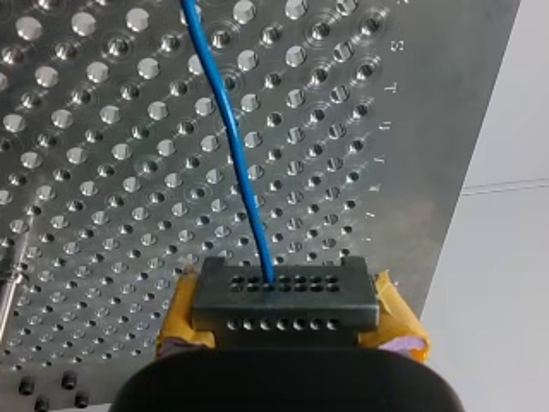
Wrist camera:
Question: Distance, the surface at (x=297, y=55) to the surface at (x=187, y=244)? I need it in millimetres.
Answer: around 125mm

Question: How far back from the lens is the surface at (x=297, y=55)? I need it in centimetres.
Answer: around 21.8cm

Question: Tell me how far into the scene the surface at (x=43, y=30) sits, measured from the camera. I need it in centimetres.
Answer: around 19.7cm

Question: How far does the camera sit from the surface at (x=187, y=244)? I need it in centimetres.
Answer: around 28.9cm

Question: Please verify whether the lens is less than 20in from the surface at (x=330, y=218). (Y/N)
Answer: Y

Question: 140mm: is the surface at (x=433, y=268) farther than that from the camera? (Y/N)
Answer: Y

